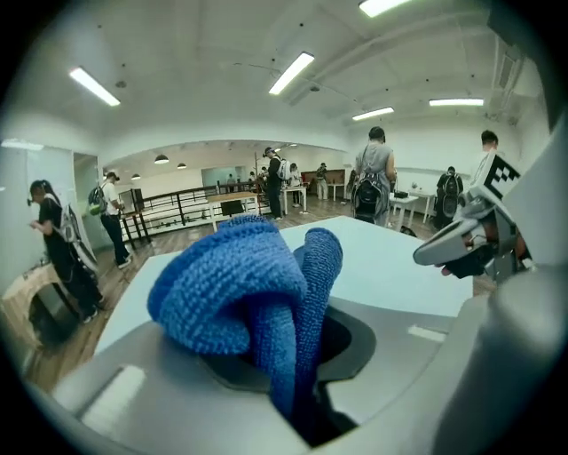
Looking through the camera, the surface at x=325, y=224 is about 0.80 metres away.
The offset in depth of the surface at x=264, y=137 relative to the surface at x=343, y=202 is -1.78 metres.
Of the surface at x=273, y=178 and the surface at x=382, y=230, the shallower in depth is the surface at x=382, y=230.
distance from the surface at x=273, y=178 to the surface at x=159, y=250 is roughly 2.83 metres
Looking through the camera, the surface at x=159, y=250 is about 1.94 metres away.
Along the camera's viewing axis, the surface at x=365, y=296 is 0.28 metres out.
